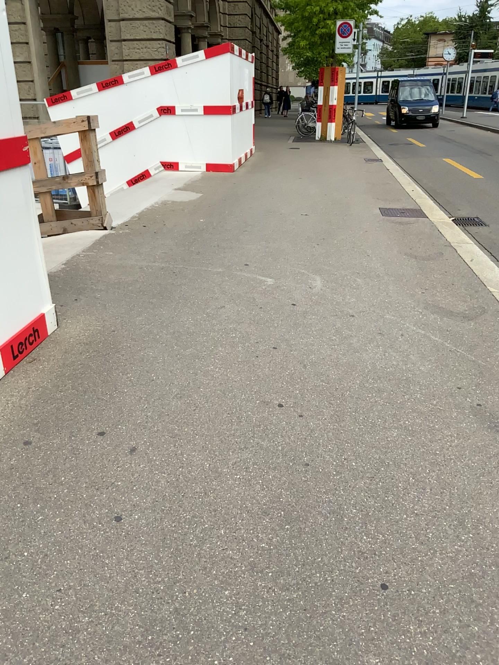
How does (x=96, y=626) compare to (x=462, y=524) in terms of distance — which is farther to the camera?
(x=462, y=524)

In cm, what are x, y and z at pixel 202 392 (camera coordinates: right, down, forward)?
(-24, 30, 271)

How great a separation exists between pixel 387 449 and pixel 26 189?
2.29m

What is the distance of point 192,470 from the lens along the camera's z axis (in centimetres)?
216

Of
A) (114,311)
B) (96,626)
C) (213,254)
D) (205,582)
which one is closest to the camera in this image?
(96,626)

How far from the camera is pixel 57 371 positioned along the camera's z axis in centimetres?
287

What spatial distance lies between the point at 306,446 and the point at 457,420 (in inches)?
29.3

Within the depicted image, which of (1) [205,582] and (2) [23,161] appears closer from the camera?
(1) [205,582]

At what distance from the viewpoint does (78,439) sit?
91.8 inches

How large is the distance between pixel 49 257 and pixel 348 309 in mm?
2678

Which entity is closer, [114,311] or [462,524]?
[462,524]

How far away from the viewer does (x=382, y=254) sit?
4973 millimetres

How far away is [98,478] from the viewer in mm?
2102

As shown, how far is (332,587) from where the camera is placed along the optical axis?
166 cm

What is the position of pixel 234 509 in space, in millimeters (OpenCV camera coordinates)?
(-59, 636, 1965)

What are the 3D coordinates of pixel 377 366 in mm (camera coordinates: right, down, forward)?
(686, 194, 2996)

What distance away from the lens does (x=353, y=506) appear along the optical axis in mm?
1987

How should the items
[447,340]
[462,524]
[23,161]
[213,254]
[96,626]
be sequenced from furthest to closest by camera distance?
[213,254], [447,340], [23,161], [462,524], [96,626]

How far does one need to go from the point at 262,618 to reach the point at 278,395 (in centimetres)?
125

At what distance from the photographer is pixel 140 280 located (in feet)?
14.0

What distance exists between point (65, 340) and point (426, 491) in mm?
2164

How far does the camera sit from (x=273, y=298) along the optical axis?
394cm

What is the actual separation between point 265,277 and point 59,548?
114 inches
